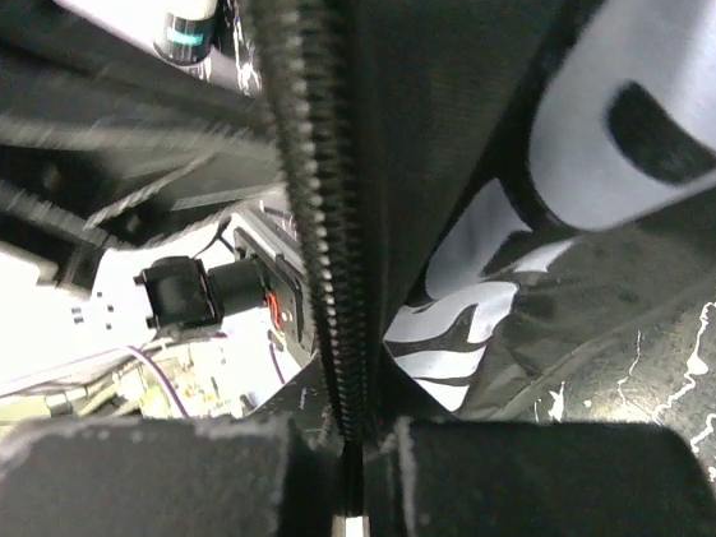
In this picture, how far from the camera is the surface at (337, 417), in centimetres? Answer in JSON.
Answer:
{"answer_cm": 8.6}
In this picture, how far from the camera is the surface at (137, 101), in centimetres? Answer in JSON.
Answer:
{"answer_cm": 12.7}
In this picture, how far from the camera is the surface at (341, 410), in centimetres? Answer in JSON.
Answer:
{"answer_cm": 8.4}
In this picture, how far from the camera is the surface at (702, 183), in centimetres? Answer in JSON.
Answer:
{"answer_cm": 16.7}
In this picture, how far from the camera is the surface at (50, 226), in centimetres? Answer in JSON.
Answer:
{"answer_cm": 16.1}
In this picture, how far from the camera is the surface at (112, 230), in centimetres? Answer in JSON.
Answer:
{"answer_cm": 16.1}
